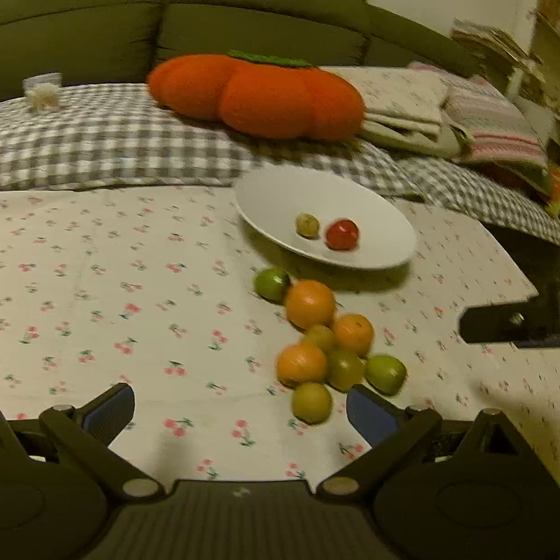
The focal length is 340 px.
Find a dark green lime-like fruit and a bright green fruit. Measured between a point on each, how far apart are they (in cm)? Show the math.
Dark green lime-like fruit: at (271, 282), depth: about 27.9 cm
Bright green fruit: at (385, 374), depth: about 22.9 cm
Offset across the image: about 10.6 cm
Depth offset = 27.9 - 22.9 = 5.0 cm
Total distance = sqrt(offset across the image^2 + depth offset^2) = sqrt(10.6^2 + 5.0^2) = 11.7 cm
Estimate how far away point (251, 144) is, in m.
0.437
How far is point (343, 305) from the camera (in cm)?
30.2
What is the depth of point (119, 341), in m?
0.244
